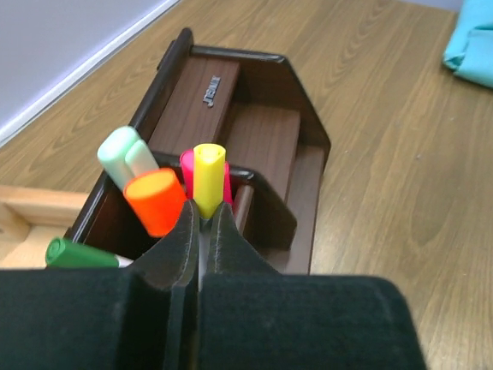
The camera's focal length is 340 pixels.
[request] From the camera's view, the space between the pink-capped marker at (186,170) and the green-capped marker at (64,253) lies on which side of the pink-capped marker at (186,170), right or left?
[reply] left
[request] Starting above the green-capped marker at (64,253), does the gripper need to move right in the image to reach the yellow-capped marker at (209,173)?
[reply] yes
[request] If a loop walks image rows from top to bottom, which of the green-capped marker at (64,253) or the pink-capped marker at (186,170) does it hit first?
[reply] the pink-capped marker
